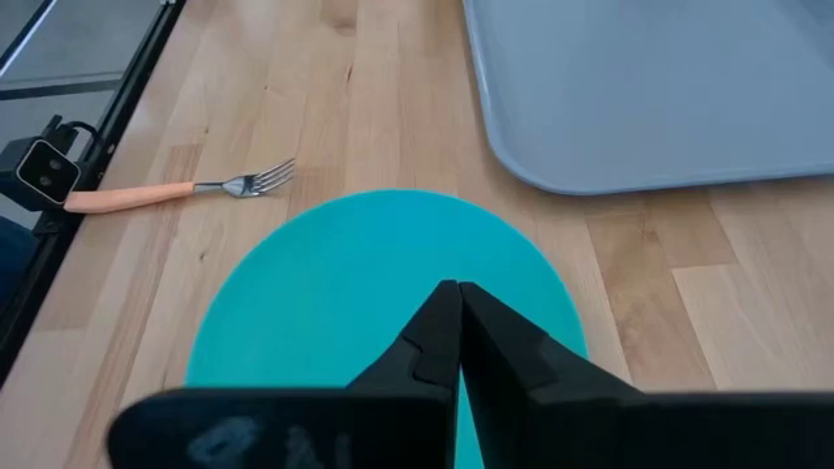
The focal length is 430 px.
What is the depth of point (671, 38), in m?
0.423
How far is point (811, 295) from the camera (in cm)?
27.5
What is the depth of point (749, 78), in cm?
38.4
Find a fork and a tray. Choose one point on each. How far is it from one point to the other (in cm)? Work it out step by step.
Fork: at (248, 186), depth ≈ 36.5 cm
Tray: at (649, 93), depth ≈ 38.5 cm
Offset across the image ≈ 36.9 cm
Depth offset = 38.5 − 36.5 = 2.0 cm
Distance = √(offset across the image² + depth offset²) = √(36.9² + 2.0²) = 37.0 cm
